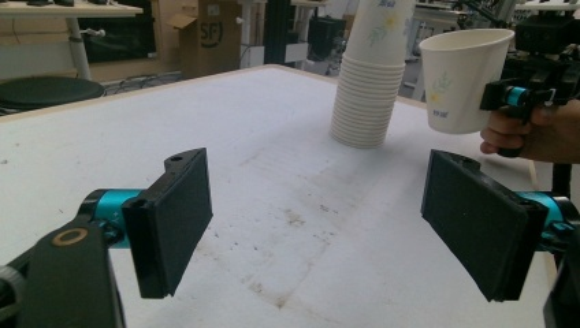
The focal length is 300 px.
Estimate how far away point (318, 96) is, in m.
0.53
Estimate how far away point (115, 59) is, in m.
2.34
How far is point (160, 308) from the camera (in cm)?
16.2
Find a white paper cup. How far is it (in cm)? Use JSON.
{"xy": [464, 53], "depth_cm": 23.7}
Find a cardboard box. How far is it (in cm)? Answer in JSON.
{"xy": [209, 30], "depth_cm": 238.4}
